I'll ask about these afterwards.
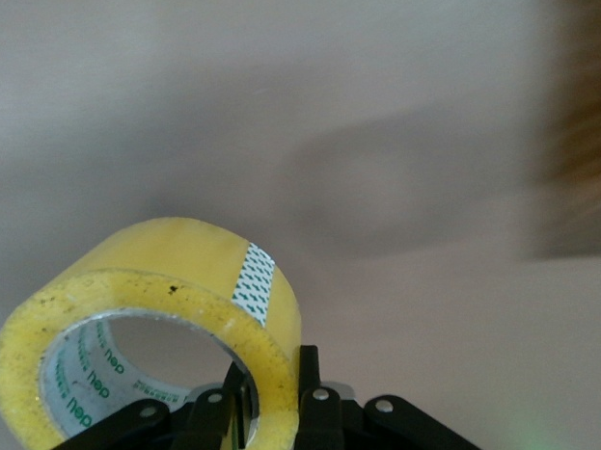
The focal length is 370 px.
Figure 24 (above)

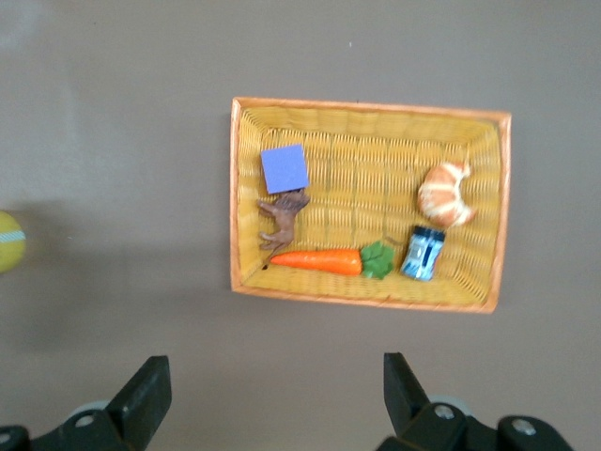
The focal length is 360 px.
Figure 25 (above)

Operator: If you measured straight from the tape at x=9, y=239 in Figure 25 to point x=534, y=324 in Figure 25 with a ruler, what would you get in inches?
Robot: 33.9 inches
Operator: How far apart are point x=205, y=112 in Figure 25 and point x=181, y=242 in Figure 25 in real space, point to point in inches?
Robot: 8.5 inches
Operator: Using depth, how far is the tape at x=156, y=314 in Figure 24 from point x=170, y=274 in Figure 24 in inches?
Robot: 0.6 inches
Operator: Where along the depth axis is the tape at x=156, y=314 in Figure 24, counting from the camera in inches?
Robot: 4.9 inches
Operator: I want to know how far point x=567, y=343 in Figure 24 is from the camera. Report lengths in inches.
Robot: 14.1 inches
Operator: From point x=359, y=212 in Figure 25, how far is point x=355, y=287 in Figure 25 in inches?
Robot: 4.7 inches
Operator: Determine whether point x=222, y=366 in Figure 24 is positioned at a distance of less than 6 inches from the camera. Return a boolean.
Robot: false
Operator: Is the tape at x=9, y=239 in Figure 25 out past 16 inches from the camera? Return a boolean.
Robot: true
